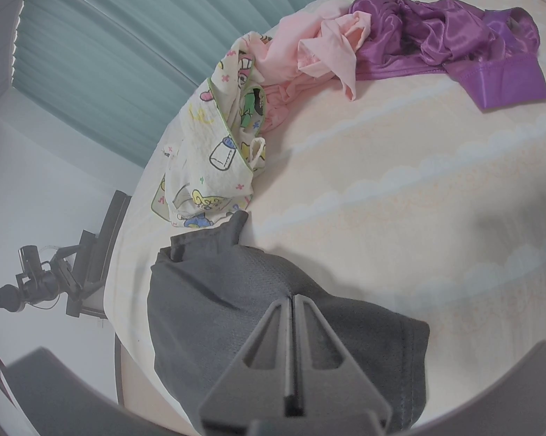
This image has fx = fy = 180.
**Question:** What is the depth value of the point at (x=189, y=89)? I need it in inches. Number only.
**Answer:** 51.6

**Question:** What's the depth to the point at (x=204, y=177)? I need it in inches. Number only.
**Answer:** 6.4

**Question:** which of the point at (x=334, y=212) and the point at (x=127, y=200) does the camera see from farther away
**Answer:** point at (x=127, y=200)

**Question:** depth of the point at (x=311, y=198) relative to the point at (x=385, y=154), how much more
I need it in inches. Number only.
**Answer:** 1.3

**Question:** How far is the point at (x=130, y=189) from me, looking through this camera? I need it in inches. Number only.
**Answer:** 82.7

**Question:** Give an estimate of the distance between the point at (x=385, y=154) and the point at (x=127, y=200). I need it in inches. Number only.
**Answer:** 110.2

